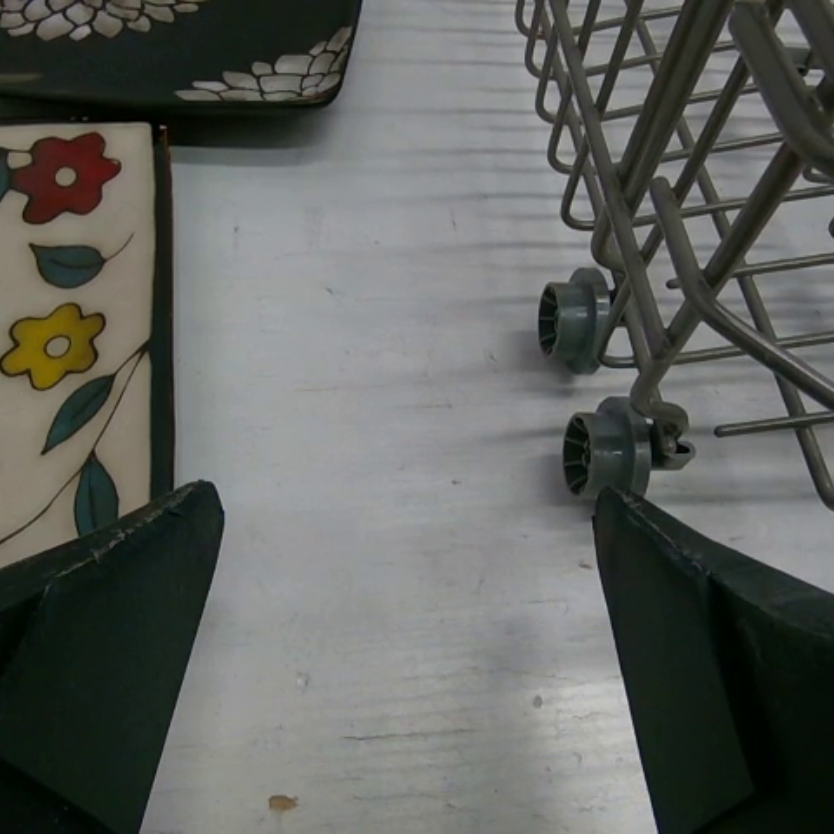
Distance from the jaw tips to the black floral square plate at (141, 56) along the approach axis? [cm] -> 24.2
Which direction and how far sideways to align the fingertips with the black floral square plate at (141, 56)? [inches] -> left: 5.0
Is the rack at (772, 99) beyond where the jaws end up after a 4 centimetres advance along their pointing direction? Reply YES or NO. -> NO.
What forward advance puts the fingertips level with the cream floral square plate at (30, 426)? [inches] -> 1.9
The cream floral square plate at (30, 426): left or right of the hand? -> left
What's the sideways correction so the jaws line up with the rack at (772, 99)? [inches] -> right: 2.3
